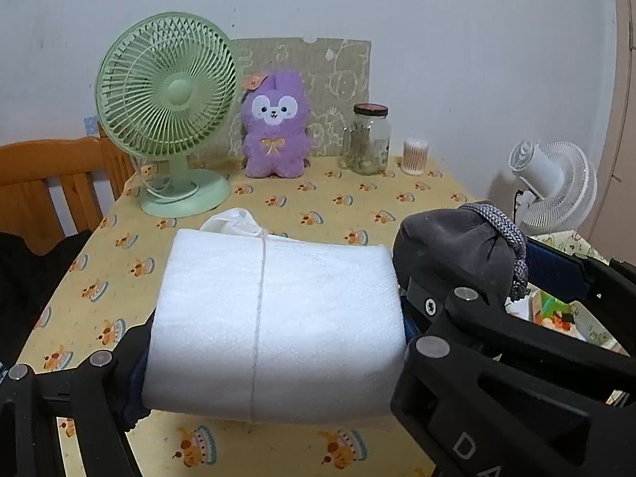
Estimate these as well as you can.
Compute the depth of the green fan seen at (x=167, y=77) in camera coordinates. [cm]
Roughly 36.3 centimeters.
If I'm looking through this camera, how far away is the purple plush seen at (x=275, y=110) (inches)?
Depth: 23.3 inches.
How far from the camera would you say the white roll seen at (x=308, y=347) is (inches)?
About 3.2 inches from the camera.
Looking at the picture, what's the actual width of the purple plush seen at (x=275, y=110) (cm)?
I'd estimate 12.1 centimeters.
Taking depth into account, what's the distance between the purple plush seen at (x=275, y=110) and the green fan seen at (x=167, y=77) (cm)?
approx 26.5 centimeters
